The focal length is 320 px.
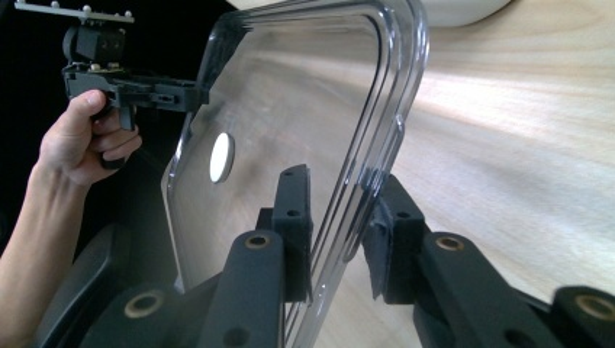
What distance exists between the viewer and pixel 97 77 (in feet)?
0.972

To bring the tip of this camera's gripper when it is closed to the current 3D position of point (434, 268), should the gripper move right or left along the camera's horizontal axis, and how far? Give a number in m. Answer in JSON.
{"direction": "right", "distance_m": 0.017}

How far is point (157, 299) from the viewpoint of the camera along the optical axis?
0.056 m

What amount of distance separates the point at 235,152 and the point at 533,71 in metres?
0.201

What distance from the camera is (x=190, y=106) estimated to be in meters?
0.314

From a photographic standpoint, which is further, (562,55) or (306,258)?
(562,55)

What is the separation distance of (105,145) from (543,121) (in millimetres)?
373

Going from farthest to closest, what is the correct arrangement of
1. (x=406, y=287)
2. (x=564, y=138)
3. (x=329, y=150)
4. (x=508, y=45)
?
(x=329, y=150) > (x=508, y=45) > (x=564, y=138) > (x=406, y=287)

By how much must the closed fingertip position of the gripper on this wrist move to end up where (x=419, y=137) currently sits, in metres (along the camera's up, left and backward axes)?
(0.022, -0.040, -0.023)

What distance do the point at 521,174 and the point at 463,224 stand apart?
0.024 metres

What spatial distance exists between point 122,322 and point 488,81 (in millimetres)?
139

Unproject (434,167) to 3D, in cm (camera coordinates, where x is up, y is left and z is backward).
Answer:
(0.2, -5.1, -12.6)

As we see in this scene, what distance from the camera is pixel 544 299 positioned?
86mm

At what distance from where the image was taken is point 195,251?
245 mm

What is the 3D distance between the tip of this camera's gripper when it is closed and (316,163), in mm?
64

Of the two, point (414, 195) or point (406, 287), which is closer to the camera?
point (406, 287)

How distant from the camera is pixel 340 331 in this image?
12.4 cm

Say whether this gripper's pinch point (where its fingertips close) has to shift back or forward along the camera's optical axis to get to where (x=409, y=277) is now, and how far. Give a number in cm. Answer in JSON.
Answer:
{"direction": "back", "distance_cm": 3.7}

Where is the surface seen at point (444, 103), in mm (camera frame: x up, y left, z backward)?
(30, -59, -134)

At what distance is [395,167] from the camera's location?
0.431 ft

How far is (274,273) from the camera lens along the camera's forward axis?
6.0 centimetres

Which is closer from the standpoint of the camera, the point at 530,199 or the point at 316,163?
the point at 530,199

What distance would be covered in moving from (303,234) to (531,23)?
0.401 feet

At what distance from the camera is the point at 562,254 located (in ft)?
0.286

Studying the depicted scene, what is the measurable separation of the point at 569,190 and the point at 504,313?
6.5 cm

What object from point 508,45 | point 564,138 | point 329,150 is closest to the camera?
point 564,138

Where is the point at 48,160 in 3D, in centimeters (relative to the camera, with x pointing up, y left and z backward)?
(1.3, 26.4, -31.9)
